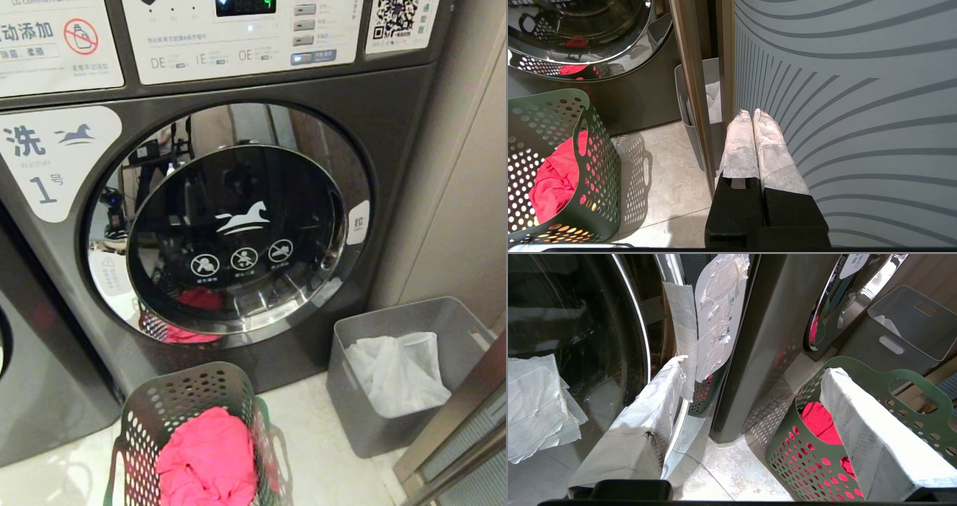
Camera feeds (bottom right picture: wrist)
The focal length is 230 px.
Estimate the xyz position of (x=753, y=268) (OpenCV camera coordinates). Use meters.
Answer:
(0.023, -0.123, 0.243)

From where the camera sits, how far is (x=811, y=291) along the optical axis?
31.3 cm

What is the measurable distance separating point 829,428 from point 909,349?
1.178ft

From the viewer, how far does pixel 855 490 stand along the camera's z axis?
1.306 ft

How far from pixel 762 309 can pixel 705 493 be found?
0.511m

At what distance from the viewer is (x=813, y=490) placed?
0.511m

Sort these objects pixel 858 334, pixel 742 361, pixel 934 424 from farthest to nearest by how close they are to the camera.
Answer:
pixel 858 334, pixel 934 424, pixel 742 361

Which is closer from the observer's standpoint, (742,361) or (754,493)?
(742,361)

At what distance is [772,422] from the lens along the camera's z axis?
2.496 ft

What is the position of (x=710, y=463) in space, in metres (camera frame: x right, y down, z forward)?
(-0.063, 0.231, 0.651)

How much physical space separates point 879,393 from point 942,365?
1.182 feet

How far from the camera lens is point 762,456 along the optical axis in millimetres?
691

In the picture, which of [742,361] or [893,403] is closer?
[742,361]

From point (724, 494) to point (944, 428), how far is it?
0.527m

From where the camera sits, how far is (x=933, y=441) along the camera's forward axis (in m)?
0.507

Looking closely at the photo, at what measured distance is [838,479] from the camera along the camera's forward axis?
0.416 m

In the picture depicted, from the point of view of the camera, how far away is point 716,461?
658 mm

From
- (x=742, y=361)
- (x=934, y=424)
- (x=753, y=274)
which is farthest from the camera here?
(x=934, y=424)

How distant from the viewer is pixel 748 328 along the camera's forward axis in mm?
312

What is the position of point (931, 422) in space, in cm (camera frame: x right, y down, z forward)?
(43.4, 8.4, 49.4)

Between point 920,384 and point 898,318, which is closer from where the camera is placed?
point 920,384

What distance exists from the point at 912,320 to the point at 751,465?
82.0 centimetres

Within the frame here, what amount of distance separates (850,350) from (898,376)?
30.3 centimetres
